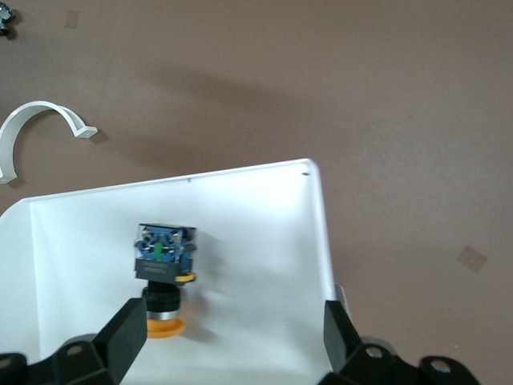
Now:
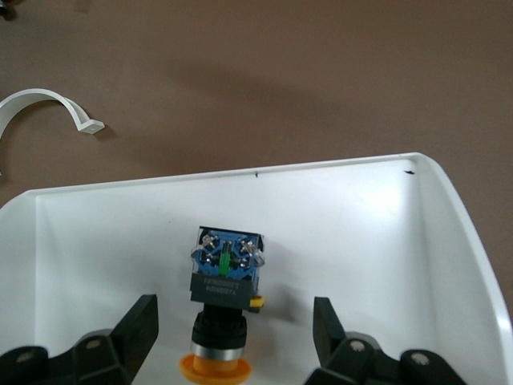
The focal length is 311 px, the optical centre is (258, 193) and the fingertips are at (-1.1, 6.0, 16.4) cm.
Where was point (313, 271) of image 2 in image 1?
[232, 254]
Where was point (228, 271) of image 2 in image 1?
[161, 256]
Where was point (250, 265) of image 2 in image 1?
[176, 251]
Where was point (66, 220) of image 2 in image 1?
[53, 221]
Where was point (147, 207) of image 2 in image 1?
[111, 208]
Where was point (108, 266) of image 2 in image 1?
[86, 255]
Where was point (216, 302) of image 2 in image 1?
[152, 279]
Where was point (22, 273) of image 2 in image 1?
[22, 265]
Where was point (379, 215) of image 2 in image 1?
[279, 209]
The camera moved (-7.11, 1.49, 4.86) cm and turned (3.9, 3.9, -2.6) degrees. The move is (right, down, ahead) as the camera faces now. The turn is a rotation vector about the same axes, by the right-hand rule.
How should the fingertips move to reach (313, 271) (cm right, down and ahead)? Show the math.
Match in image 1: (232, 254)
Lens distortion: small
Without the rotation = (232, 254) rotated by (-3.9, -3.9, 2.6) degrees = (207, 275)
Shift in x = 207 - 313 = -106 px
Pixels from centre = 207 - 258 = -51 px
Depth = (focal length * move right - pixels from centre * move ahead) / shift = (311 * (-7.11) - (-51) * 4.86) / (-106) = (-2211.21 - (-247.86)) / (-106) = -1963.35 / (-106) = 18.5 cm
Right of the camera = (x - centre x) * depth / focal length = (313 - 258) * 18.5 / 311 = 3.3 cm
Down from the camera = (y - centre y) * depth / focal length = (271 - 193) * 18.5 / 311 = 4.6 cm
Offset = (right, down, depth) - fingertips = (3.3, 4.6, 18.5) - (-1.1, 6.0, 16.4) = (4.4, -1.4, 2.1) cm
If I closed now, would that point be between the fingertips? no
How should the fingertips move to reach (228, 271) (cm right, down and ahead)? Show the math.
Match in image 1: (161, 256)
Lens distortion: small
Without the rotation = (161, 256) rotated by (-3.9, -3.9, 2.6) degrees = (132, 275)
Shift in x = 132 - 228 = -96 px
Pixels from centre = 132 - 258 = -126 px
Depth = (focal length * move right - pixels from centre * move ahead) / shift = (311 * (-7.11) - (-126) * 4.86) / (-96) = (-2211.21 - (-612.36)) / (-96) = -1598.85 / (-96) = 16.7 cm
Right of the camera = (x - centre x) * depth / focal length = (228 - 258) * 16.7 / 311 = -1.6 cm
Down from the camera = (y - centre y) * depth / focal length = (271 - 193) * 16.7 / 311 = 4.2 cm
Offset = (right, down, depth) - fingertips = (-1.6, 4.2, 16.7) - (-1.1, 6.0, 16.4) = (-0.5, -1.8, 0.3) cm
If I closed now, would that point be between the fingertips? maybe
